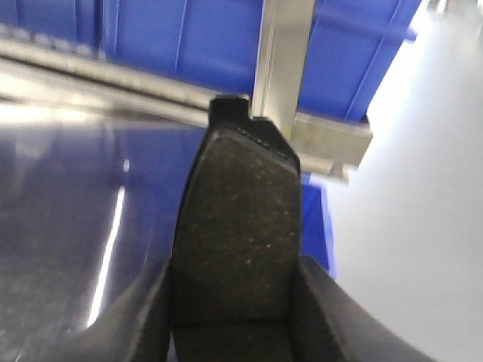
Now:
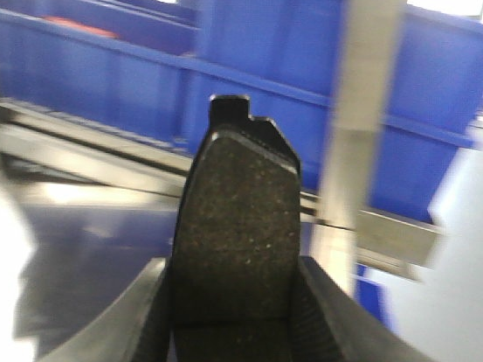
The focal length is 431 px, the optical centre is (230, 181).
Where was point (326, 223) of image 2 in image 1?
hidden
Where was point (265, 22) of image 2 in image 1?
out of view
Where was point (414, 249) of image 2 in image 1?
[350, 150]
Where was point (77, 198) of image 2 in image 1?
out of view
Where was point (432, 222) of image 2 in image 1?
[369, 122]
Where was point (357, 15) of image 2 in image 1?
out of view
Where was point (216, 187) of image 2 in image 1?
moved
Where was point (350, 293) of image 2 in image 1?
hidden
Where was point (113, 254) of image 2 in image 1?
[28, 176]
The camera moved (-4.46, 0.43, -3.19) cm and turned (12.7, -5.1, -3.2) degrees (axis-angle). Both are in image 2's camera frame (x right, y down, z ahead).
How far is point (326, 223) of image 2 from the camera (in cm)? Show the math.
In image 1: hidden, so can't triangulate
Depth by eye ≈ 66.0 cm
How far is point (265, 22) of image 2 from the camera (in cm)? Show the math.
In image 1: out of view, so can't triangulate
Depth by eye ≈ 65.1 cm
